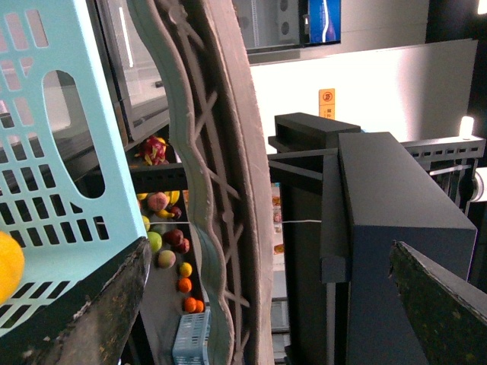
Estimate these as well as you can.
Q: In the gripper's frame of reference, is the lemon located at (12, 261) up or down from the jaws' axis, and how much (mm)? A rough figure will do.
A: down 108
Q: Report the depth value at the lemon located at (12, 261). I need it in mm. A rough figure will do. Leave out the unit.
A: 246
Q: lateral offset of the lemon located at (12, 261) from the gripper fingers (mm)? A rough figure will do.
A: left 197
